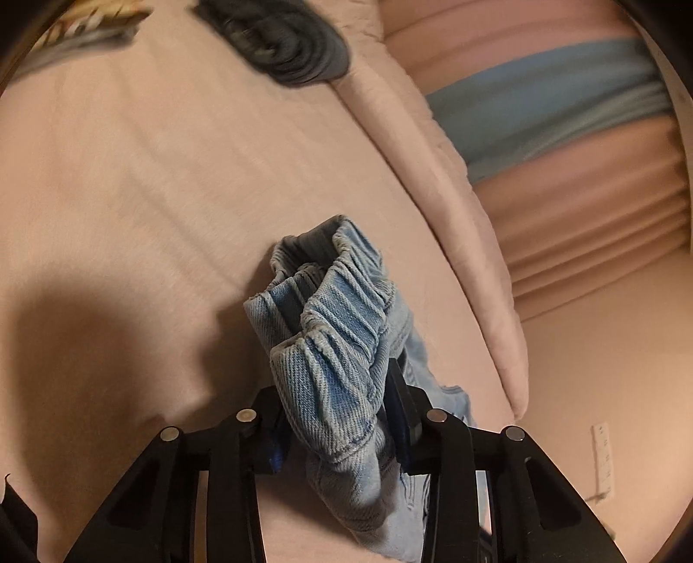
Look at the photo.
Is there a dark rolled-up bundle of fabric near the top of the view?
Yes, a dark rolled bundle of fabric lies near the top.
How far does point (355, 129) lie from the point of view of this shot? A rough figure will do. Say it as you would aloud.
fourteen inches
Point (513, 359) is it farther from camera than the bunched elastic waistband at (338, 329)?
yes
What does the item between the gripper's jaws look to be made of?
Denim fabric
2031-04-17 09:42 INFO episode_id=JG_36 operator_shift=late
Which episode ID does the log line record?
The log line records the episode ID as JG_36.
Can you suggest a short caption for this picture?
Gripper holding clothing over a bed
